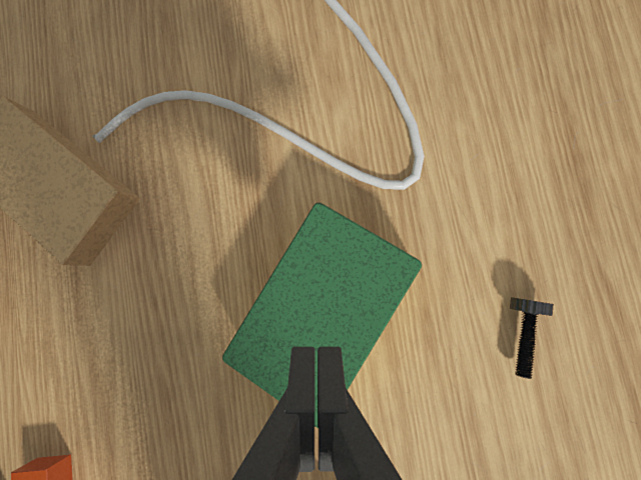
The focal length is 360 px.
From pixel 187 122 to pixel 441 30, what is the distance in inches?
6.56

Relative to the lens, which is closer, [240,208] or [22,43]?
[240,208]

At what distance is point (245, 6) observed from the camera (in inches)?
9.27

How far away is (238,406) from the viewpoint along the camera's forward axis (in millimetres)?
212

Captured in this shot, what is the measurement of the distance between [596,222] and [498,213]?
0.05 metres

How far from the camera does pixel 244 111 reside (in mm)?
223

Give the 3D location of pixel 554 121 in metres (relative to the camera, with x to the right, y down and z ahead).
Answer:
(0.131, -0.066, 0.202)

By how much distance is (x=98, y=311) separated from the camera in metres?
0.23

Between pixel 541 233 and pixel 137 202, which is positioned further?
pixel 137 202

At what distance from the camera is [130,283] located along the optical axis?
228mm

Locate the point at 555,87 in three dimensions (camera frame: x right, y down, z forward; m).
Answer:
(0.133, -0.086, 0.204)

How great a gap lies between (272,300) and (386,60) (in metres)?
0.16

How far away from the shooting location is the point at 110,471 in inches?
8.61

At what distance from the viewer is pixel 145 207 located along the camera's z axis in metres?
0.23

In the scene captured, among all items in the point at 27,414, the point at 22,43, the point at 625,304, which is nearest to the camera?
the point at 625,304

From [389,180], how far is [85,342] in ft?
0.70

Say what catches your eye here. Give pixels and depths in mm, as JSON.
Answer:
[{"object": "sponge", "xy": [323, 300], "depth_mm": 176}, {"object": "bolt", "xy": [528, 332], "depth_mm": 183}]

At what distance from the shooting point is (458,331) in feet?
0.65
